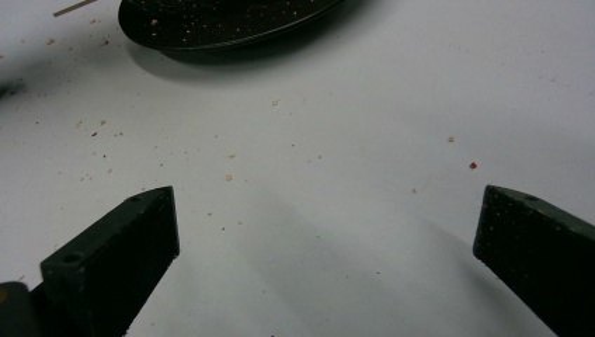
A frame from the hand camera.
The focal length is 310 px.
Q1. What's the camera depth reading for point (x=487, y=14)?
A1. 17.6cm

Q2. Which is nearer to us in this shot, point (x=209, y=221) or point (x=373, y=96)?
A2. point (x=209, y=221)

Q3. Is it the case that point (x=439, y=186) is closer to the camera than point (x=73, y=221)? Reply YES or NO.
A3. YES

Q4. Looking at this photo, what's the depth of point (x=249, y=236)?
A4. 12.7cm

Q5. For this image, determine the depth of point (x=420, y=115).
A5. 14.5cm

